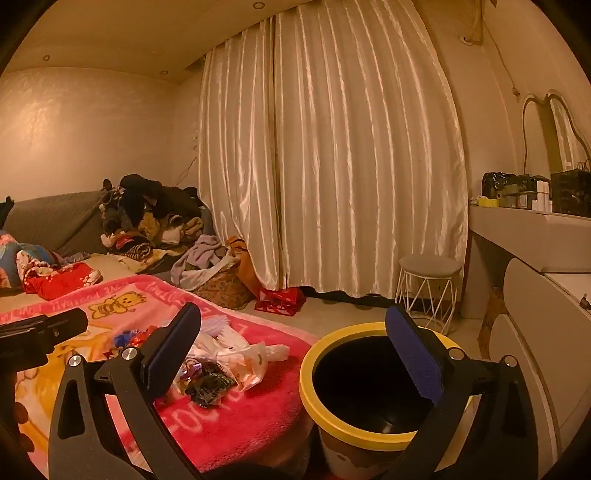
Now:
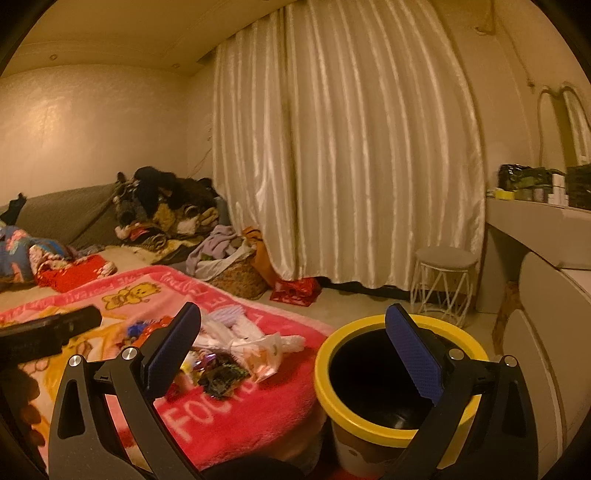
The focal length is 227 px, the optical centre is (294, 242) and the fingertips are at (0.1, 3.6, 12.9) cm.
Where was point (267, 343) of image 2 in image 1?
[252, 352]
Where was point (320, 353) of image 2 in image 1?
[304, 362]
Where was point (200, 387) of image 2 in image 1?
[188, 396]
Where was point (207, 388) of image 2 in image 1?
[194, 397]
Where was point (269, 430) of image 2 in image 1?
[257, 437]
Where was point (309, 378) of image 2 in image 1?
[294, 386]
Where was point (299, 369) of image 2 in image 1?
[284, 378]
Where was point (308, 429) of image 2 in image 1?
[295, 436]
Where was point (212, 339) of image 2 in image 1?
[198, 349]
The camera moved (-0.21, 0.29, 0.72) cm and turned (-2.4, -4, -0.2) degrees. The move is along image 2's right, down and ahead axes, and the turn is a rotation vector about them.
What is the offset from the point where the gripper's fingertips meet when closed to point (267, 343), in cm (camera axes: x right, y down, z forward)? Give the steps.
Match in image 1: (252, 352)
Lens distortion: too large to triangulate
Depth by eye ≈ 29.4 cm
Right of the camera ≈ -3.7 cm
Down from the camera ≈ 14.1 cm
Offset = (right, down, depth) − fingertips = (-3.7, 14.1, 29.4) − (0.1, 3.6, 12.9) = (-3.8, 10.5, 16.5) cm
Between the fingers? no
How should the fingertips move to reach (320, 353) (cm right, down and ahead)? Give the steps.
Match in image 1: (304, 362)
Lens distortion: too large to triangulate
Depth by eye ≈ 30.4 cm
Right of the camera ≈ 3.9 cm
Down from the camera ≈ 16.3 cm
Offset = (right, down, depth) − fingertips = (3.9, 16.3, 30.4) − (0.1, 3.6, 12.9) = (3.8, 12.7, 17.5) cm
Between the fingers? no
